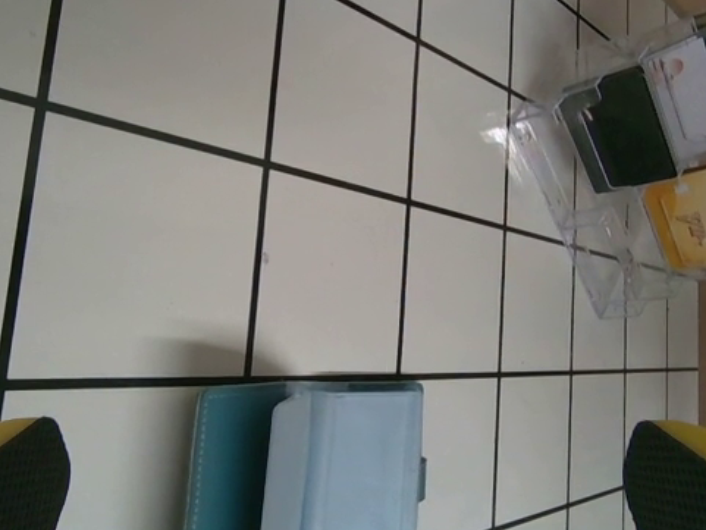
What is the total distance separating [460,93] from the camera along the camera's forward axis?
373 millimetres

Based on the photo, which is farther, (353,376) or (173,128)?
(353,376)

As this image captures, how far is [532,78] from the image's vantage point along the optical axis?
435 mm

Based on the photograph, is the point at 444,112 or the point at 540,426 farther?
the point at 540,426

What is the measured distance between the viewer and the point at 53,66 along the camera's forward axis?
0.21 metres

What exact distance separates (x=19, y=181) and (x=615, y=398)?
49.3 centimetres

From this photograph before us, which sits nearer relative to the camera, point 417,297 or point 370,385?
point 370,385

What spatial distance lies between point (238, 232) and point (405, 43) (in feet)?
0.54

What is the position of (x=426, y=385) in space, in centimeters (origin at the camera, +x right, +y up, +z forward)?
(4.3, -7.0, 34.7)

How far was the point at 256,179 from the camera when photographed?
267 millimetres

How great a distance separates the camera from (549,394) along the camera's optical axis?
0.44 meters

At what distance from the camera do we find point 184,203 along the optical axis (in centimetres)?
24.2

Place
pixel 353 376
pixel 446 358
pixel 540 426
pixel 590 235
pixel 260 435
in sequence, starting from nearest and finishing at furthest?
pixel 260 435
pixel 353 376
pixel 446 358
pixel 540 426
pixel 590 235

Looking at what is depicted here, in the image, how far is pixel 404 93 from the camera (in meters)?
0.34

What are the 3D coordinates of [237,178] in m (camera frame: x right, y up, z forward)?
(-0.052, 0.039, 0.260)

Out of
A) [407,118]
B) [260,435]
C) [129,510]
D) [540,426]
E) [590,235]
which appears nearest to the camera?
[129,510]

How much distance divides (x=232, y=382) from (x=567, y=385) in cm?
30.1

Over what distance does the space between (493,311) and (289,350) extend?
17.0 centimetres

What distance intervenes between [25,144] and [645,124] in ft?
1.25

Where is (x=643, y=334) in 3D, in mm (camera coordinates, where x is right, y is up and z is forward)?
(277, -65, 561)

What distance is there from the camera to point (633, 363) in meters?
0.54

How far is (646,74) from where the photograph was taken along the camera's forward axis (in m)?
0.38
